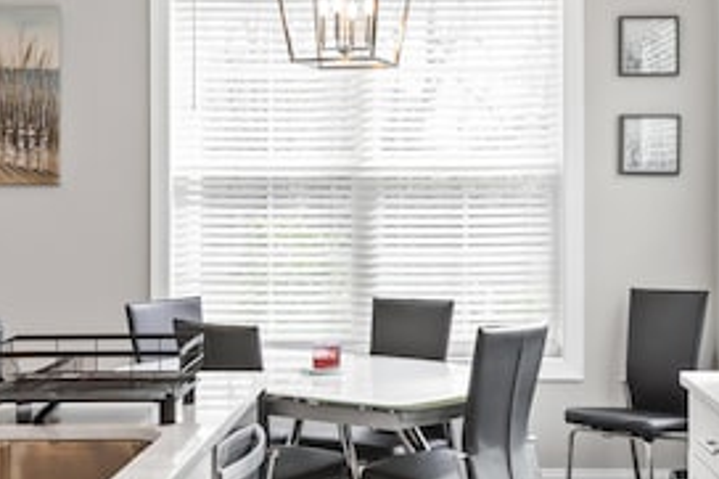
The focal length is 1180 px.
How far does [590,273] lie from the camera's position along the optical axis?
5.06 metres

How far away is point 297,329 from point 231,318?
295 millimetres

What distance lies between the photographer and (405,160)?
5.16 meters

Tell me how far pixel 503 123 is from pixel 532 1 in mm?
544

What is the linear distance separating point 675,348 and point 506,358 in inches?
59.7

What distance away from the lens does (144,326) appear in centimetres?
450

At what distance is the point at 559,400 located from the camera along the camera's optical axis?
5124mm

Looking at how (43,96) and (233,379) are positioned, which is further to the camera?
(43,96)

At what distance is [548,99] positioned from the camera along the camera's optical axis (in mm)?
5115

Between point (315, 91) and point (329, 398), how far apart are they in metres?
2.00

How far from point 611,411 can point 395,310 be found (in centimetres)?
94

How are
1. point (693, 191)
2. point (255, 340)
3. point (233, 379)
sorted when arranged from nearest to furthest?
point (233, 379), point (255, 340), point (693, 191)

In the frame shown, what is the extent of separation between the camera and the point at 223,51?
17.0 feet

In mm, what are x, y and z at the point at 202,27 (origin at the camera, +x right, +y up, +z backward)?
(-688, 930, -5193)

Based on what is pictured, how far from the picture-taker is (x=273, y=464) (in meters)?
3.77

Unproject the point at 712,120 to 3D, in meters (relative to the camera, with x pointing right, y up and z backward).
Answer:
(1.51, 0.51, -4.98)

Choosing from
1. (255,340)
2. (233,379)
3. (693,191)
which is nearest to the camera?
(233,379)

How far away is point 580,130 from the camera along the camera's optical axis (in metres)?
5.02

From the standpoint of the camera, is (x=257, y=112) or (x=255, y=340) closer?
(x=255, y=340)

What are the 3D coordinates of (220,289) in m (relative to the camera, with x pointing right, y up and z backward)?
(-0.61, -0.22, -5.25)

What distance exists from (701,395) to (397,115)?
8.48 feet

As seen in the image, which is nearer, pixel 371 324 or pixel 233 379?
pixel 233 379

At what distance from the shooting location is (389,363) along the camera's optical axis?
4284mm
